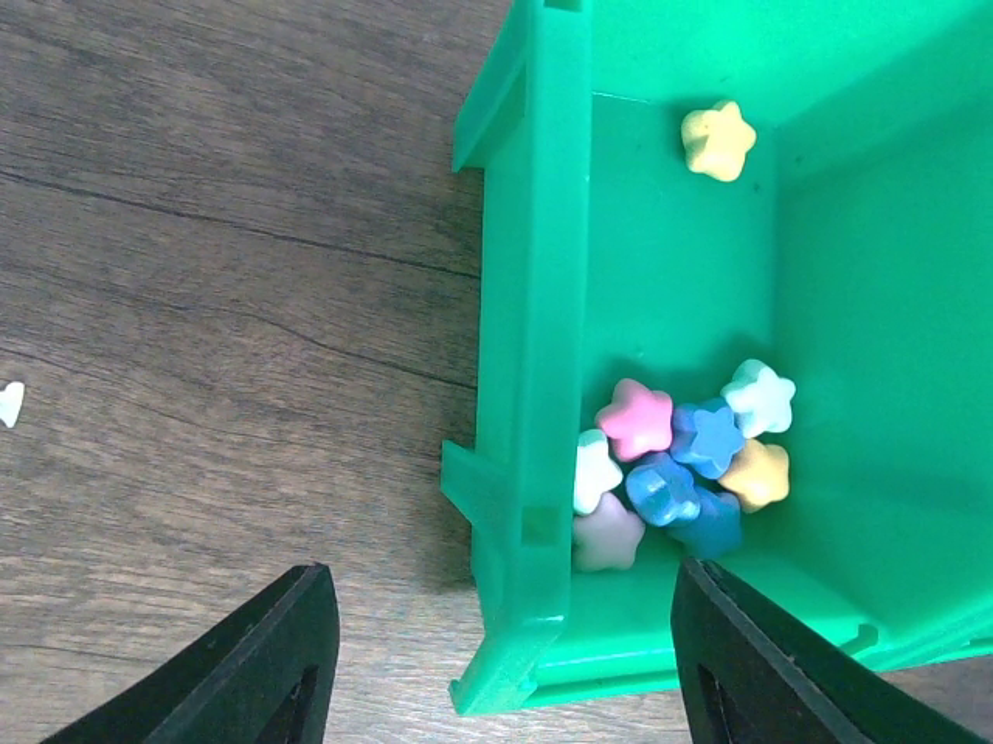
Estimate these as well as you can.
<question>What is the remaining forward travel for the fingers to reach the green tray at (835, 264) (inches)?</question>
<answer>about 4.0 inches</answer>
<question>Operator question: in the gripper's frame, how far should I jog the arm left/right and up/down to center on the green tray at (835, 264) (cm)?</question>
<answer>right by 9.7 centimetres, then up by 2.7 centimetres</answer>
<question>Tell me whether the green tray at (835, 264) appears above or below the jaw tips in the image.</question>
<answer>above</answer>
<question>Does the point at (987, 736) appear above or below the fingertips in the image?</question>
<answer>below</answer>
